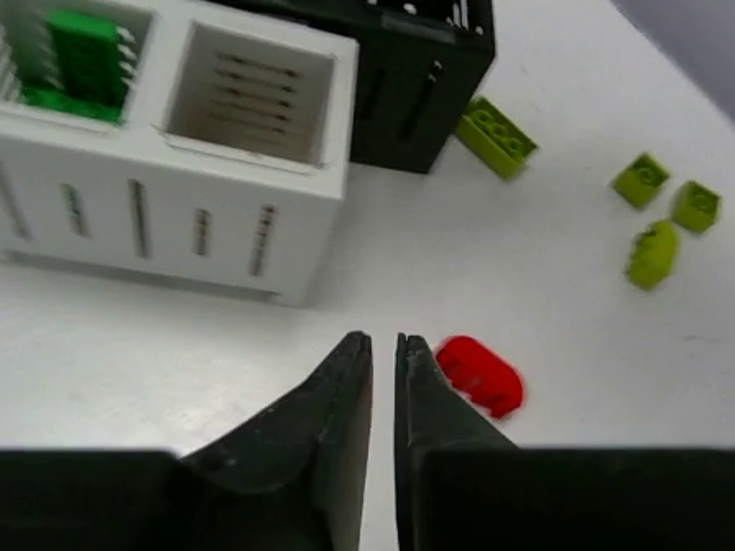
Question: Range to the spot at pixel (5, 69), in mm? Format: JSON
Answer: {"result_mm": 342}

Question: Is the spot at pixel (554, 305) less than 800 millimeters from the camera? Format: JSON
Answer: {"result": true}

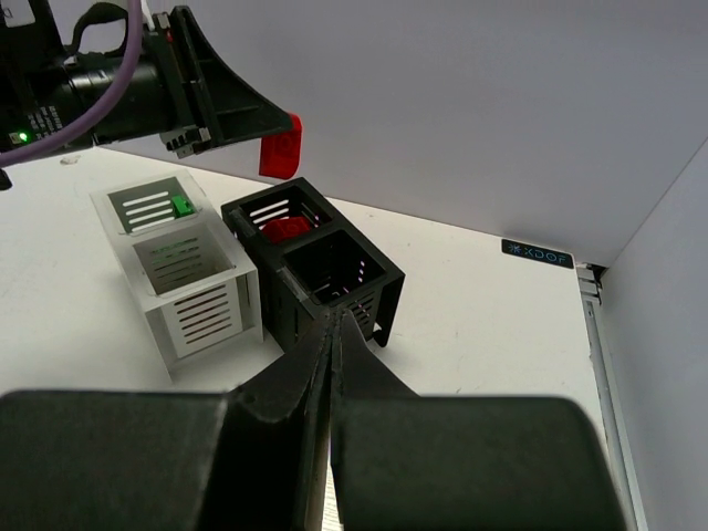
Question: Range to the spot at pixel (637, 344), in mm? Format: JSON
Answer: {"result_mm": 553}

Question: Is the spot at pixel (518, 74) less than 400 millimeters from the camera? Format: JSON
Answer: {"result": false}

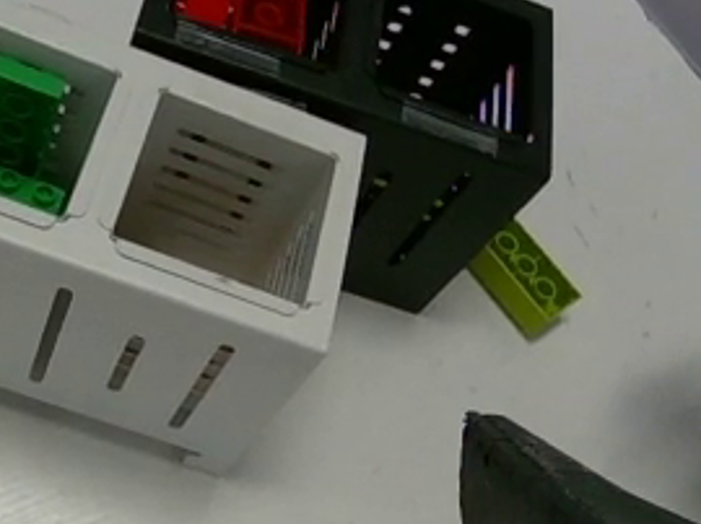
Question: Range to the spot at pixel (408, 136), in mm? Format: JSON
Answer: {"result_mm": 441}

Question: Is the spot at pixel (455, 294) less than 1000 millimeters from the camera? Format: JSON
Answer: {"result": true}

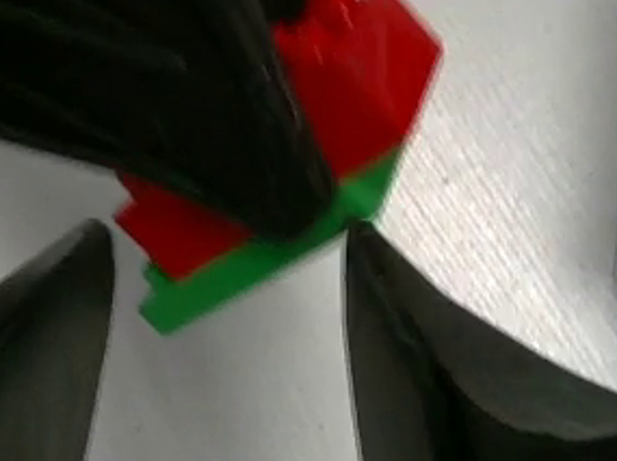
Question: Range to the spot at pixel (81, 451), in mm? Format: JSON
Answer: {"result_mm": 131}

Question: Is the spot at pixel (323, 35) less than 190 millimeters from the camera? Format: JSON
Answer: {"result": true}

